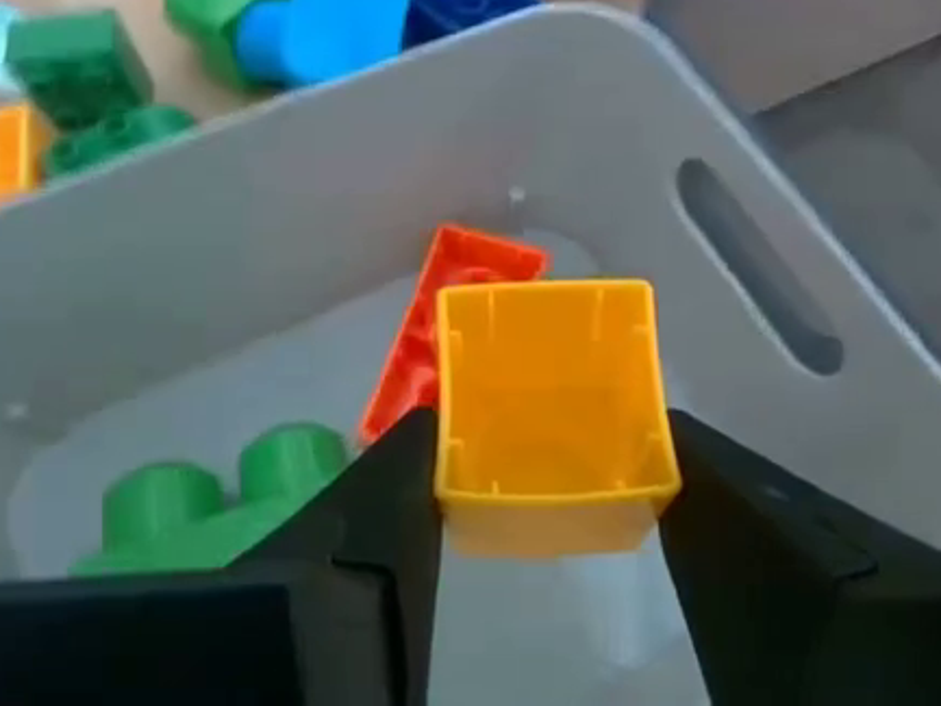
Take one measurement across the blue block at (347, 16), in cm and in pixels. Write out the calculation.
Physical span ≈ 5.3 cm
Endpoints: (242, 16), (405, 16)
Span in pixels = 405 − 242 = 163 px
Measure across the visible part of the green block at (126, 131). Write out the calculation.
Physical span ≈ 4.3 cm
Endpoints: (42, 163), (183, 110)
Span in pixels = √((183 − 42)² + (163 − 110)²) = 151 px
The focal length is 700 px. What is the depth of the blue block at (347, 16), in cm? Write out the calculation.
Depth = focal length × physical span ÷ span in pixels = 700 × 5.3 ÷ 163 = 22.8 cm
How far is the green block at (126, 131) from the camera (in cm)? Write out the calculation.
Depth = focal length × physical span ÷ span in pixels = 700 × 4.3 ÷ 151 = 19.9 cm
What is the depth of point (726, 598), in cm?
7.9
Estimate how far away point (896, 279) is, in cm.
21.9
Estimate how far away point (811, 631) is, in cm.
6.3
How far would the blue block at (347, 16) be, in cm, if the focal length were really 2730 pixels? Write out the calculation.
Depth = focal length × physical span ÷ span in pixels = 2730 × 5.3 ÷ 163 = 88.8 cm
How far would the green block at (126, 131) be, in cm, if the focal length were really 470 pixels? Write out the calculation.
Depth = focal length × physical span ÷ span in pixels = 470 × 4.3 ÷ 151 = 13.4 cm
